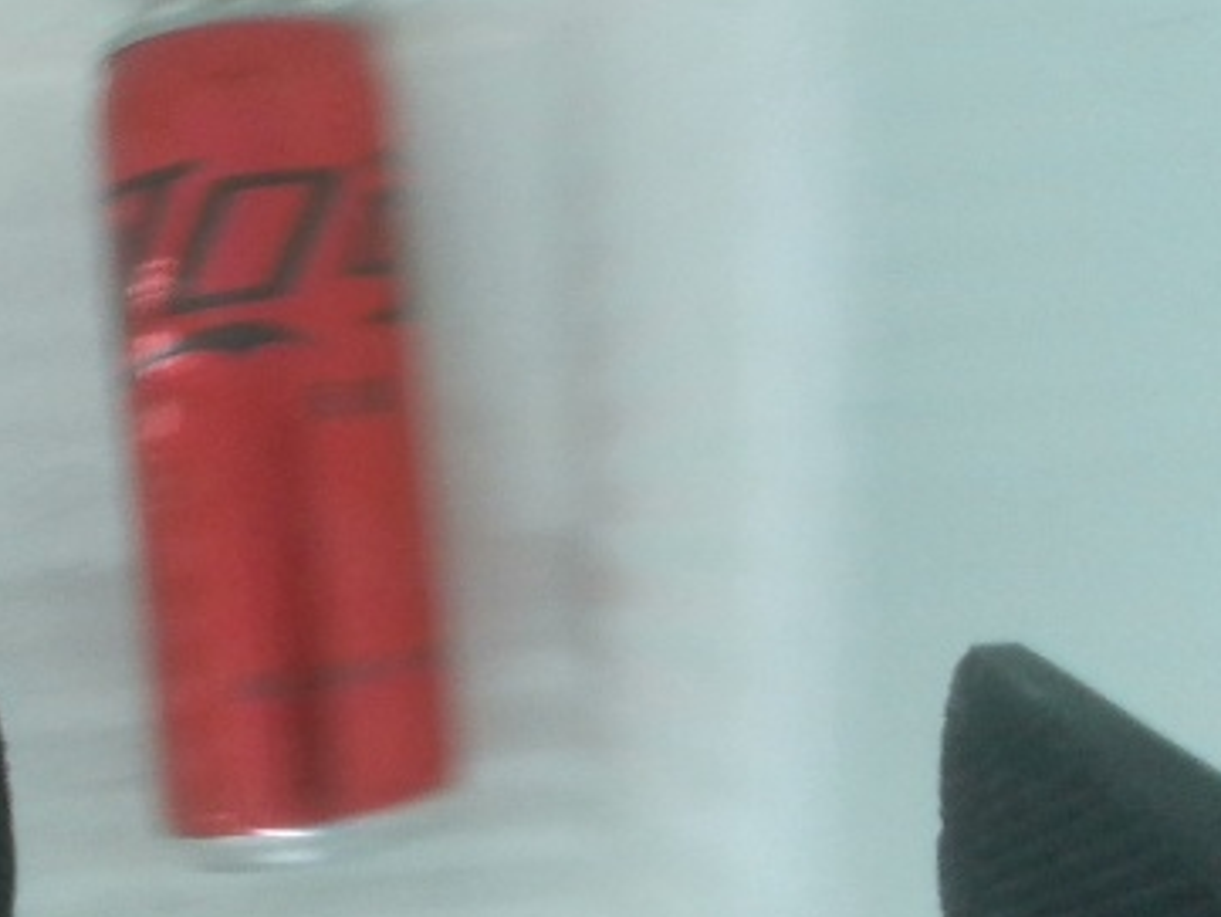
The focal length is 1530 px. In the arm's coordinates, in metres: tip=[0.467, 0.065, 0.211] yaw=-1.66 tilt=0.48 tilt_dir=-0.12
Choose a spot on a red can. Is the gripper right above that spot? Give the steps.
Red can: at (292, 583)
Going straight down, the gripper lands at: (452, 636)
Offset right in the image ≈ -0.025 m
Offset up in the image ≈ 0.011 m
Image right, in the arm's axes = (cos(yaw), sin(yaw)) = (cos(-1.66), sin(-1.66)) = (-0.089, -0.996)
Image up, in the arm's axes = (-sin(yaw), cos(yaw)) = (0.996, -0.089)
Move = offset right × image right + offset up × image up = -0.025 × (-0.089, -0.996) + 0.011 × (0.996, -0.089) = (0.013, 0.024) m
New position = tip + move = (0.467, 0.065) + (0.013, 0.024) = (0.480, 0.089) m
Distance to move = √(0.013² + 0.024²) = 0.027 m
Lined up (within 0.02 m)? 0.027 ≥ 0.02, so no
